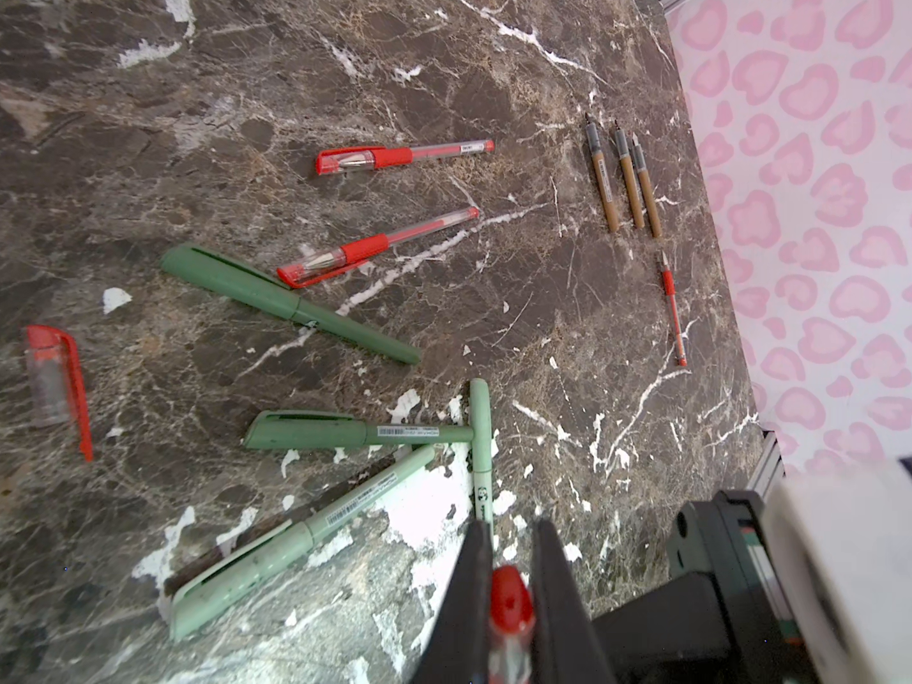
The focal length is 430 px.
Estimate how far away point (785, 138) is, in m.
0.668
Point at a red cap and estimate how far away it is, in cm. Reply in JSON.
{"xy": [509, 592], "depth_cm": 7.4}
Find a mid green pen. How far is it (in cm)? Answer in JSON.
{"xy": [198, 264], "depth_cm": 19.6}
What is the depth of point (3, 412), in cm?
15.7
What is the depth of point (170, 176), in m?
0.203
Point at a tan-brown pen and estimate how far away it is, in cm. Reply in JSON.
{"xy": [590, 129], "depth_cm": 46.2}
